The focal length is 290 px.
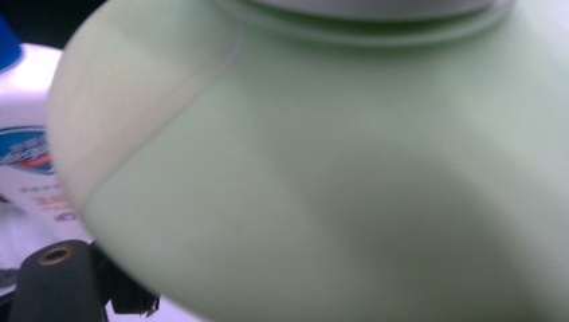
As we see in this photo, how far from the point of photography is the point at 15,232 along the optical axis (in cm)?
30.4

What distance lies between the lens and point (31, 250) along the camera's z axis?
11.59 inches

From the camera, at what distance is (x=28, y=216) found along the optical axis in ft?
1.04

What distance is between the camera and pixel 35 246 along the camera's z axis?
0.30 meters

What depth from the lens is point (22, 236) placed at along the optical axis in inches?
11.88
